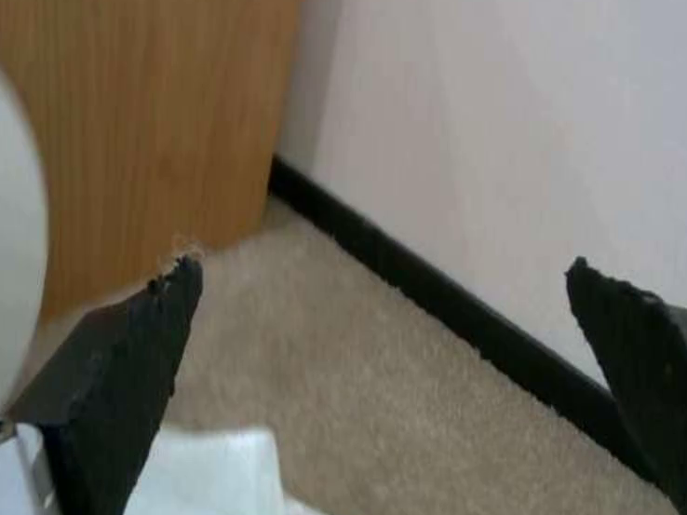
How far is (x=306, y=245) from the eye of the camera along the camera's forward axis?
2.141 feet

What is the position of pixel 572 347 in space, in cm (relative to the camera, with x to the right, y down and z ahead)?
(26.7, 7.9, 52.5)

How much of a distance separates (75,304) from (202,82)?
202 mm

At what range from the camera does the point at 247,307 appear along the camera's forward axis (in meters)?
0.515

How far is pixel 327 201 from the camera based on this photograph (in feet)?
2.224

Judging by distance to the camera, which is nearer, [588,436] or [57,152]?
[57,152]

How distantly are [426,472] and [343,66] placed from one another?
1.376ft

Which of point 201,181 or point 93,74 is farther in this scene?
point 201,181

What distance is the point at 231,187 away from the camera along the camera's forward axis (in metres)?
0.558

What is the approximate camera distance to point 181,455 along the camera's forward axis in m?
0.296

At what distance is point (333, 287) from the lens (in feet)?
1.961

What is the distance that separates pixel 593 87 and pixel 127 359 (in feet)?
1.673

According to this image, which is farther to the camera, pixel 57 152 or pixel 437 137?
pixel 437 137

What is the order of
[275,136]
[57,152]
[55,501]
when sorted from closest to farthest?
[55,501], [57,152], [275,136]

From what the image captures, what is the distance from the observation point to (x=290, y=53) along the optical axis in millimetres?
561

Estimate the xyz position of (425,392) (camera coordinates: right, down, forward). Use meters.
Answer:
(0.090, 0.112, 0.499)

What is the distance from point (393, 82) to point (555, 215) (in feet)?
0.776

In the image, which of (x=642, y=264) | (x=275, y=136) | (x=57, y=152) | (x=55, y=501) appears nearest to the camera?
(x=55, y=501)

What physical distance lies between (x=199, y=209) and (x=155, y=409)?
0.455 metres

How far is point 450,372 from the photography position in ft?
1.760

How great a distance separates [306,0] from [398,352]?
1.281ft

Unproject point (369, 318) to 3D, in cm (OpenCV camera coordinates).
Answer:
(3.1, 5.8, 56.9)

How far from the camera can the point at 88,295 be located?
0.441m
